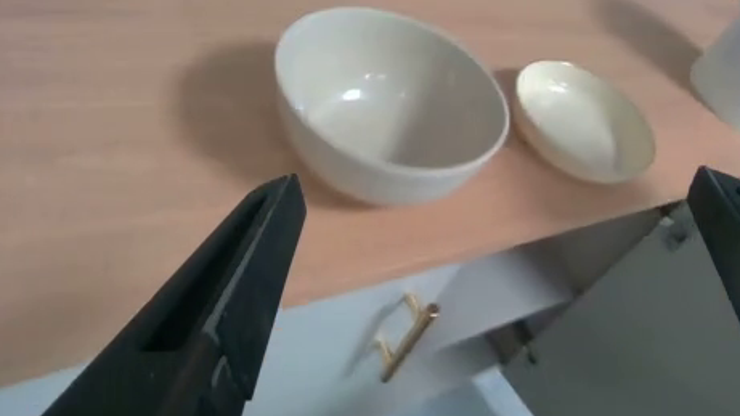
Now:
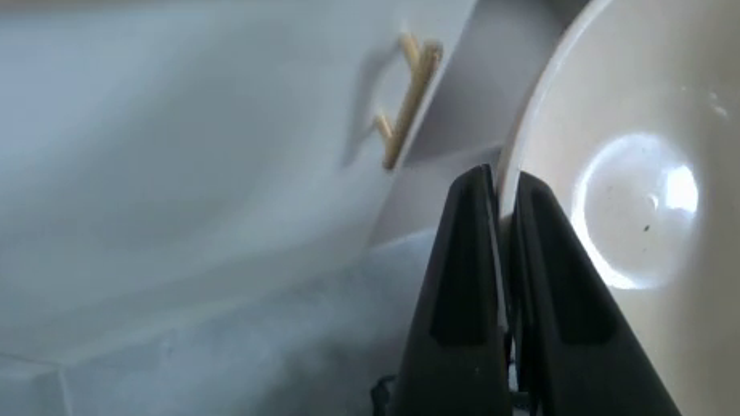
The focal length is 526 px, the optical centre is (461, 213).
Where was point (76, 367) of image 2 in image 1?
out of view
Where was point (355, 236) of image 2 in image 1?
out of view
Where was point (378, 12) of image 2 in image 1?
[393, 289]
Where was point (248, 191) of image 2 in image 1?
[269, 402]
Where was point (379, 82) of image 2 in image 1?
[384, 322]
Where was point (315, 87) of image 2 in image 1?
[343, 332]
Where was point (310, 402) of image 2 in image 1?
out of view
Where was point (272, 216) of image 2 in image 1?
out of view
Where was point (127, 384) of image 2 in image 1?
out of view
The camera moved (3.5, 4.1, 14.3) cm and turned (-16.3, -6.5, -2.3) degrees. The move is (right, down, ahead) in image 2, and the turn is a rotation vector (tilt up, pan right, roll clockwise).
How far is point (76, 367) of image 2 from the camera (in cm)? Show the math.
Same point in image 1: out of view, so can't triangulate
Estimated depth ≈ 71.2 cm
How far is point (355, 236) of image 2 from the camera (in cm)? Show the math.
Same point in image 1: out of view, so can't triangulate
Estimated depth ≈ 66.8 cm
